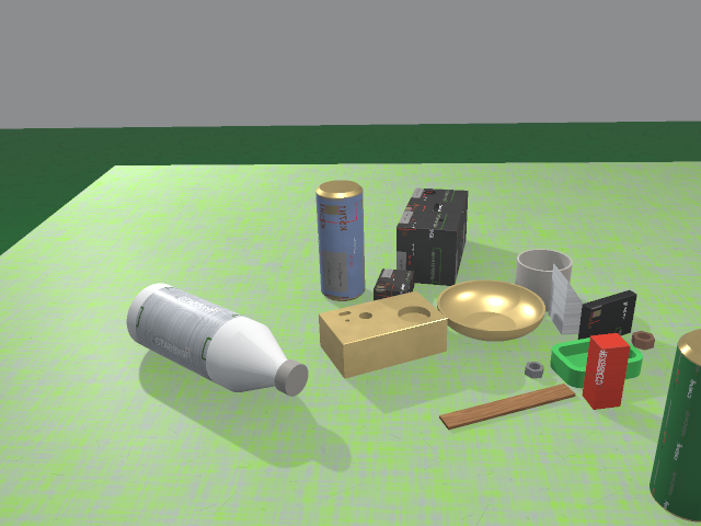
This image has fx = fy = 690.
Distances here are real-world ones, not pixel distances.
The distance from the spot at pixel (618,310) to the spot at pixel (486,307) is 14 cm.
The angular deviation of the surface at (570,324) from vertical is 0 deg.
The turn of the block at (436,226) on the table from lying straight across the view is 76 deg.
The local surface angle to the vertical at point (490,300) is 56 deg.
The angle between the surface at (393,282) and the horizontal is 0 deg.
